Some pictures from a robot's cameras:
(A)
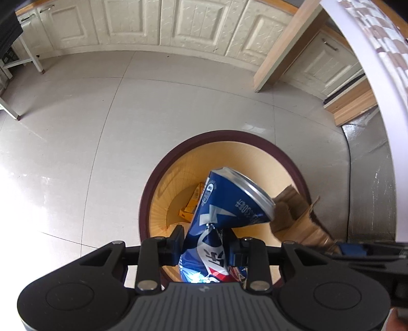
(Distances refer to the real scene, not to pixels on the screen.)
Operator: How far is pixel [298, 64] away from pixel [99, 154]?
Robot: about 105.5 cm
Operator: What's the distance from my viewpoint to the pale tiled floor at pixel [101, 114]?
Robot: about 71.7 cm
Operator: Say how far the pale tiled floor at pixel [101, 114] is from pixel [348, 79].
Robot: about 130.5 cm
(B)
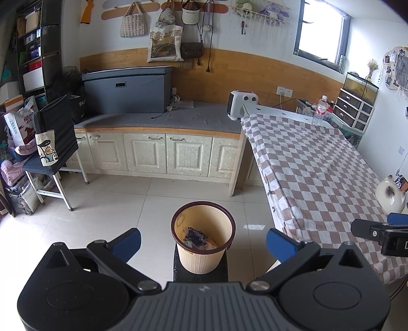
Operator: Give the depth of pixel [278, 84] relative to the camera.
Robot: about 154.0 cm
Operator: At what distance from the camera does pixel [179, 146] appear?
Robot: about 141.1 cm
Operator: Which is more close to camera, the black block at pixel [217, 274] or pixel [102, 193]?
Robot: the black block at pixel [217, 274]
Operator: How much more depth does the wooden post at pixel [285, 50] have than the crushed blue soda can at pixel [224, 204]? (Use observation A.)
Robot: about 47.3 cm
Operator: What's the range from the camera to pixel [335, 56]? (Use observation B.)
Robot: about 130.5 cm
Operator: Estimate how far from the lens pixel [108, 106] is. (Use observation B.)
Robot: about 135.2 cm
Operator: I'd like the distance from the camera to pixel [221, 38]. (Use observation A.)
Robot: about 70.1 cm
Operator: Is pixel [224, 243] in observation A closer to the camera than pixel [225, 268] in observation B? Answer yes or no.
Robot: yes
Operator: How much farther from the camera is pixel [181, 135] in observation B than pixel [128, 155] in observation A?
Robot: 62.7 cm
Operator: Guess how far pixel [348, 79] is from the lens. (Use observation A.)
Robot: about 70.9 cm
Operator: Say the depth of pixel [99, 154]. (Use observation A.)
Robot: about 69.1 cm
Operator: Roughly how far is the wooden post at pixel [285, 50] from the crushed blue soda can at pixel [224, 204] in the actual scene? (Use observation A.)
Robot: about 80.4 cm
